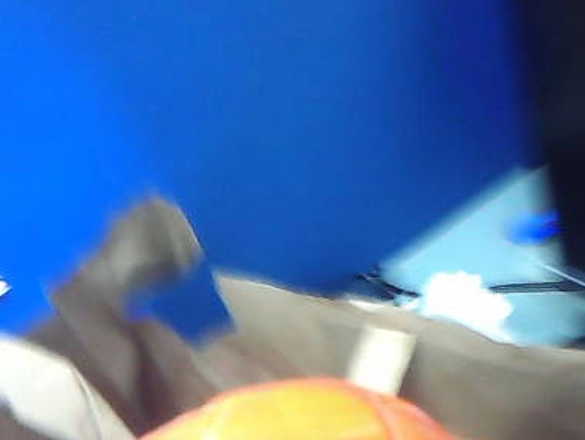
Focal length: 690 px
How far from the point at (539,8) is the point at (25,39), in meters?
Estimated: 0.317 meters.

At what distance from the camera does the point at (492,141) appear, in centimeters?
Around 70.8 centimeters.

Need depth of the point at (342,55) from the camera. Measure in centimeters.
Looks like 58.3 centimeters.

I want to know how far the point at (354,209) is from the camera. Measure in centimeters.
It's about 65.4 centimeters away.

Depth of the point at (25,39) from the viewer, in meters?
It's roughly 0.474 meters from the lens.

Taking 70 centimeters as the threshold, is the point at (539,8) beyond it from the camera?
No

